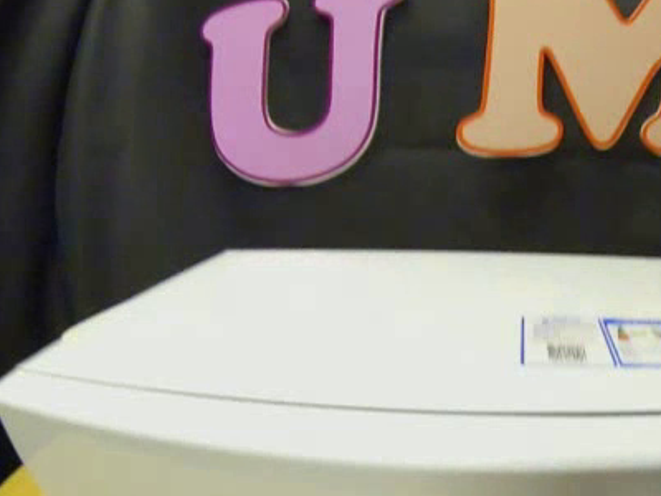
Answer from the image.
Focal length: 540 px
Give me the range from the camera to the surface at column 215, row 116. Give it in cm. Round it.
71 cm
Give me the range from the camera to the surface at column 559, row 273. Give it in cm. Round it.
31 cm
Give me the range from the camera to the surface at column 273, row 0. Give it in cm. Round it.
65 cm
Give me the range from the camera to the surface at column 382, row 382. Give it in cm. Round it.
19 cm
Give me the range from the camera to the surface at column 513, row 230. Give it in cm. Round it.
56 cm
